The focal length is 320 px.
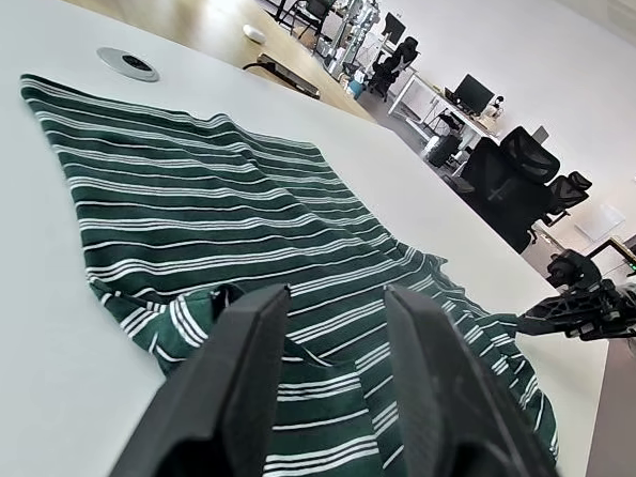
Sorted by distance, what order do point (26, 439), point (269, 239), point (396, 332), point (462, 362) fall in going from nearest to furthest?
point (462, 362), point (396, 332), point (26, 439), point (269, 239)

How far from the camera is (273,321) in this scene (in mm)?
79

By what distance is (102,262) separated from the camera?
0.184 m

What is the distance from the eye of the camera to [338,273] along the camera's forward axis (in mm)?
289

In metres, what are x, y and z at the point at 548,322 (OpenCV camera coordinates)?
(0.249, 0.090, 0.339)

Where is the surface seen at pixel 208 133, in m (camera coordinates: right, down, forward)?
(-0.115, -0.110, 0.353)

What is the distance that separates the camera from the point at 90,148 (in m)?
0.249

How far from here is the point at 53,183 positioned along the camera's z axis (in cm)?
21.4

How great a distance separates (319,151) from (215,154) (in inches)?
7.66

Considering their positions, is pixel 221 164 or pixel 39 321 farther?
pixel 221 164

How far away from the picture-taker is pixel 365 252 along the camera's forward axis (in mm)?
336

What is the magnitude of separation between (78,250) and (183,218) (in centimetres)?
7.0

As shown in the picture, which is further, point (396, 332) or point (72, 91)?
point (72, 91)

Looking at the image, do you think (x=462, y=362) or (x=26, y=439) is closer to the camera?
(x=462, y=362)

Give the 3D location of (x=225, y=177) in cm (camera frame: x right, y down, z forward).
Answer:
(-8.8, -5.8, 31.2)

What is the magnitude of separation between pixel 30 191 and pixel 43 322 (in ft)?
0.304

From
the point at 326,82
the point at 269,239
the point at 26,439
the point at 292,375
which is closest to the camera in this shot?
the point at 26,439

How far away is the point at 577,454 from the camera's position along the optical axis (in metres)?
0.287

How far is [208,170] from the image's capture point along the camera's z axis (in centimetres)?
30.1

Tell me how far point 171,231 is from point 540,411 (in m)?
0.342

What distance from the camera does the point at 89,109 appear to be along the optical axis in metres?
0.279

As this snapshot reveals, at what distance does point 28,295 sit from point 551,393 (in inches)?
17.96

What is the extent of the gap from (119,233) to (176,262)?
3.7 cm
